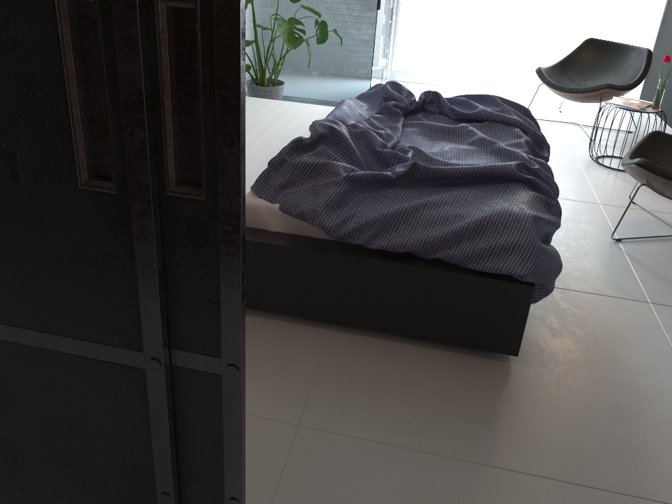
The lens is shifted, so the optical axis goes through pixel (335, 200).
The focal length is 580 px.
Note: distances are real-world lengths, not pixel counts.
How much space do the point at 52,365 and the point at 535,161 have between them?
2054 mm

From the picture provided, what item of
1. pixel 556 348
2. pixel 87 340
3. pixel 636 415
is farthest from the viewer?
pixel 556 348

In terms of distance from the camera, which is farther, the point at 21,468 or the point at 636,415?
the point at 636,415

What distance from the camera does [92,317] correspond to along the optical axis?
3.14 feet

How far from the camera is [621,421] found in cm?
187

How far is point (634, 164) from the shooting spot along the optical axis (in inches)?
114

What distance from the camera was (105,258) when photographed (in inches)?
35.5

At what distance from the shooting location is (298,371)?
199 cm

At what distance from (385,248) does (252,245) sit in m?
0.49

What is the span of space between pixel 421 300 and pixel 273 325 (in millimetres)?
573

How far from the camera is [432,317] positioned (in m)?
2.09

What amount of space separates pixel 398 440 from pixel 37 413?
105 centimetres

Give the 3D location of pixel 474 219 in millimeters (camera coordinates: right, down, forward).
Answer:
(485, 67, 2024)

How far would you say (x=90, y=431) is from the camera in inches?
42.2

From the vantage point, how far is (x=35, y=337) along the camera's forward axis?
100 centimetres

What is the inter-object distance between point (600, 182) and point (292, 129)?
2.15 metres

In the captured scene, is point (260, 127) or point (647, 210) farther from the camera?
point (647, 210)

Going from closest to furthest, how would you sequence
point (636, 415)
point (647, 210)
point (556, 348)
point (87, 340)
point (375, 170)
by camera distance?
point (87, 340)
point (636, 415)
point (556, 348)
point (375, 170)
point (647, 210)

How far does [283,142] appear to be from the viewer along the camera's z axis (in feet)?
9.25

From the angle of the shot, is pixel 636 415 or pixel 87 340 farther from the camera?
pixel 636 415

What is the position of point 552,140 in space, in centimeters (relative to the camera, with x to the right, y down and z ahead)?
(172, -48, 461)

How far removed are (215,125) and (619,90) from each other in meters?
4.49

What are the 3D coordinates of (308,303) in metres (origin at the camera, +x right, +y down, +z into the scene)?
(-0.10, 0.39, 2.18)
